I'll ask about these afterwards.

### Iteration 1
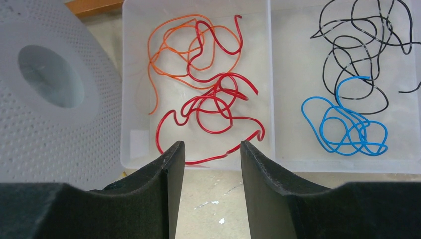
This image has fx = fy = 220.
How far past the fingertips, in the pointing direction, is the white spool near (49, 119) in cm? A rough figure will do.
2 cm.

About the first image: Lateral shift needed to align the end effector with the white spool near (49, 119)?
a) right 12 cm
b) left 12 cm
b


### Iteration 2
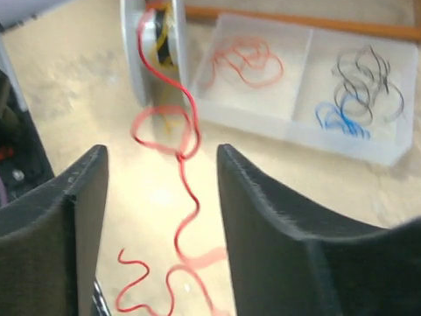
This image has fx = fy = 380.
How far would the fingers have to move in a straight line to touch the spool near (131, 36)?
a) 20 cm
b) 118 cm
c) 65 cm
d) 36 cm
d


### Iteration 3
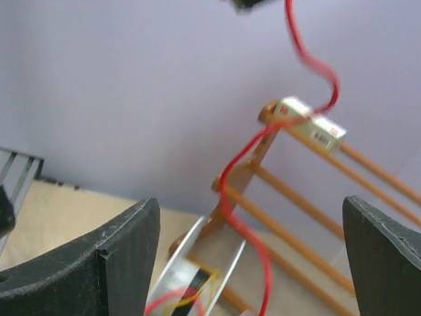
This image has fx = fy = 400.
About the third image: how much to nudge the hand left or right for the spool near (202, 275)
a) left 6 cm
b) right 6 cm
a

